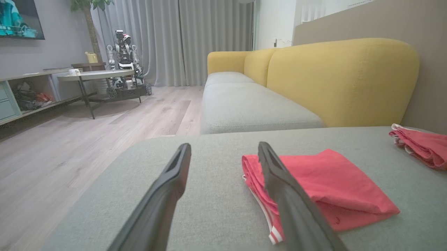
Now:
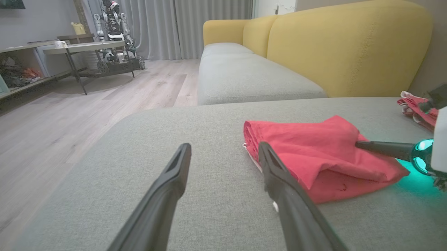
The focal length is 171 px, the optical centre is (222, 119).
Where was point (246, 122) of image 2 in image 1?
[243, 157]
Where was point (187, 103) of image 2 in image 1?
[190, 129]
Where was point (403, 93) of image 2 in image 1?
[393, 125]
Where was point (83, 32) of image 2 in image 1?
[95, 60]
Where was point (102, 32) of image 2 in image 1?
[113, 61]
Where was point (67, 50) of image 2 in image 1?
[79, 77]
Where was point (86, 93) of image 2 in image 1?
[93, 117]
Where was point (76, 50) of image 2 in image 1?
[88, 78]
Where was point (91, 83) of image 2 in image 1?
[100, 108]
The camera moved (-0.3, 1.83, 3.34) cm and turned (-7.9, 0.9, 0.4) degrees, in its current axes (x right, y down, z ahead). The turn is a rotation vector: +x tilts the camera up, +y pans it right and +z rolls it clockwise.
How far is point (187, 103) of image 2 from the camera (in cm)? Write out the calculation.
Same point in image 1: (190, 129)
Lens distortion: small
Corrected for the turn = (190, 129) rotated by (7.9, -0.9, -0.4) degrees = (187, 106)
Parallax in y = 106 - 103 = 3 px, too small to triangulate
Estimated depth ≈ 144.1 cm
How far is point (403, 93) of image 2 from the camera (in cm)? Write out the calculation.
Same point in image 1: (393, 125)
Lens distortion: too large to triangulate
Estimated depth ≈ 40.0 cm
